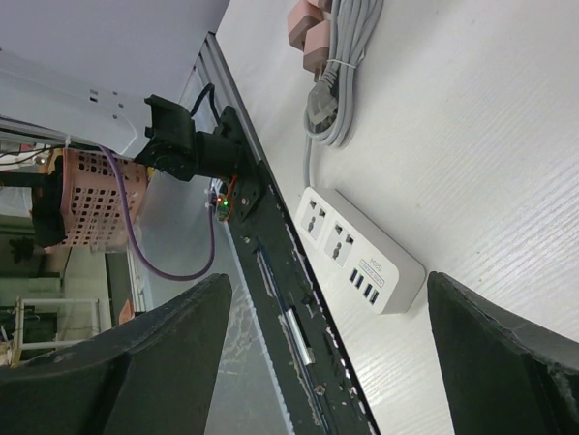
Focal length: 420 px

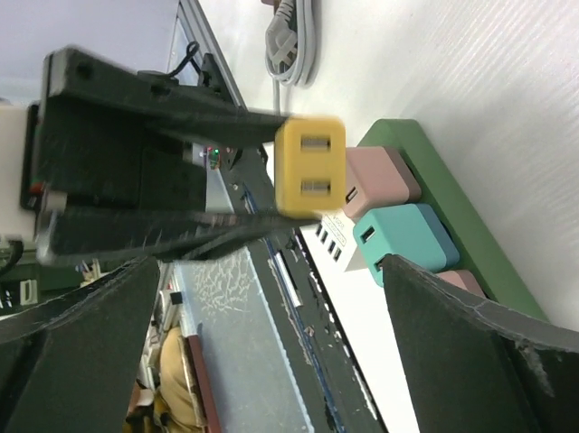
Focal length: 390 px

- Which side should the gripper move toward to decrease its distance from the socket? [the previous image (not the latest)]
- right
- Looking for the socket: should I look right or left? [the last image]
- right
